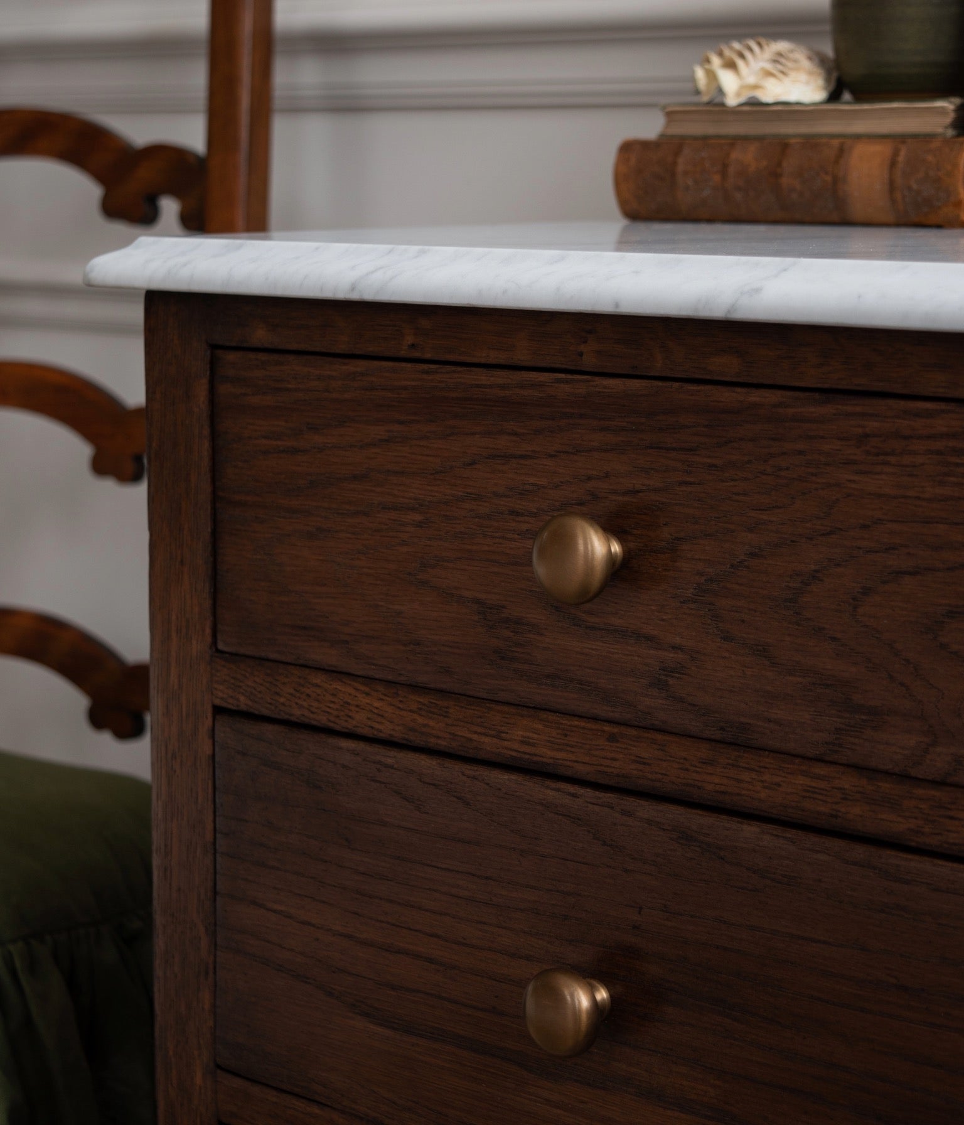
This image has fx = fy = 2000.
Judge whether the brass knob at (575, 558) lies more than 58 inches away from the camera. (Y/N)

N

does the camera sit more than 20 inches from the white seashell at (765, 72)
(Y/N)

Y

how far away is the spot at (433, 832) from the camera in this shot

30.1 inches

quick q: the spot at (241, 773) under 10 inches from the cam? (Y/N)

N

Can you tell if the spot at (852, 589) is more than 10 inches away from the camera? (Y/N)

Y

